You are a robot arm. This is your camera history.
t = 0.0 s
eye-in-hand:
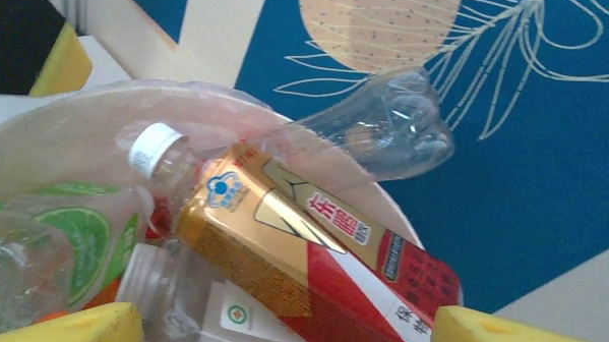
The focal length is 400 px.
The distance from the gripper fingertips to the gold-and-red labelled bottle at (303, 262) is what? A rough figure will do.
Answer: 3 in
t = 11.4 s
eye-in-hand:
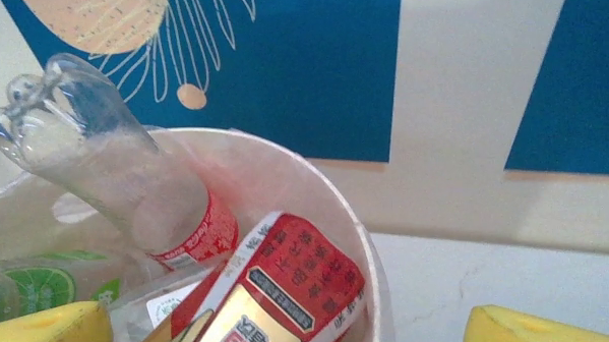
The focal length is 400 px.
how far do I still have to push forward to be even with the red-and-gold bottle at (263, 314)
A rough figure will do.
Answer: 2 in
